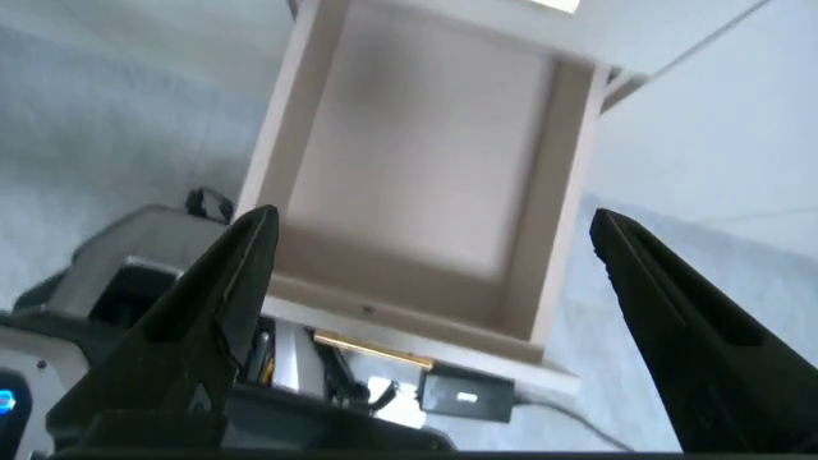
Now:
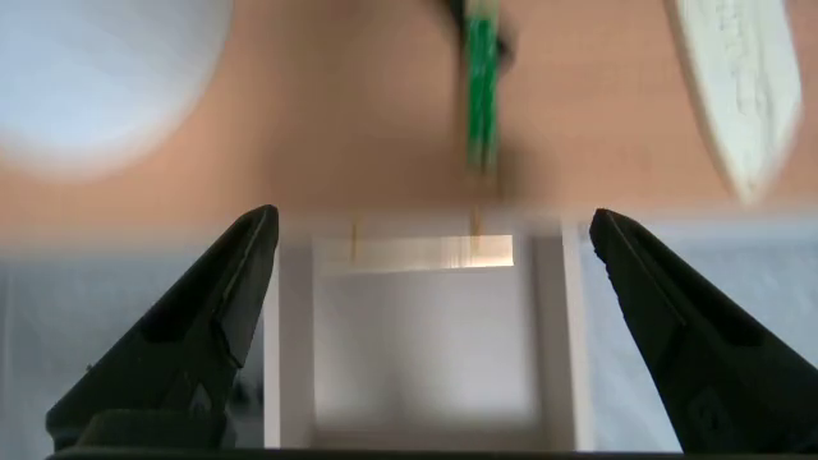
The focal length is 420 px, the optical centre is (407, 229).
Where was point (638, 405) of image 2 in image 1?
[564, 348]
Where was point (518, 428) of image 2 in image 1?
[477, 280]
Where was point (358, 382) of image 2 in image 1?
[337, 192]
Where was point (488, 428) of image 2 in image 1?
[450, 273]
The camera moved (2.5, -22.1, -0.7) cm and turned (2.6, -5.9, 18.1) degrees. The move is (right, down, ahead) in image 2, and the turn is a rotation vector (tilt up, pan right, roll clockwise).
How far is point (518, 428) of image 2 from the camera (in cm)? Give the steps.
Same point in image 1: (477, 280)
Lens distortion: small
Corrected for the turn = (477, 280) rotated by (-2.6, 5.9, -18.1) degrees = (538, 269)
Disparity in y = 269 - 428 = -159 px
Pixels from centre = 269 - 229 = 40 px
Depth = (focal length * move down - pixels from centre * move ahead) / disparity = (420 * (-22.1) - 40 * (-0.7)) / (-159) = (-9282 - (-28)) / (-159) = -9254 / (-159) = 58.2 cm
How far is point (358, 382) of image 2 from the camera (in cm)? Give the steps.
Same point in image 1: (337, 192)
Lens distortion: small
Corrected for the turn = (337, 192) rotated by (-2.6, 5.9, -18.1) degrees = (375, 228)
Disparity in y = 228 - 382 = -154 px
Pixels from centre = 228 - 229 = -1 px
Depth = (focal length * move down - pixels from centre * move ahead) / disparity = (420 * (-22.1) - (-1) * (-0.7)) / (-154) = (-9282 - 0.7) / (-154) = -9282.7 / (-154) = 60.3 cm
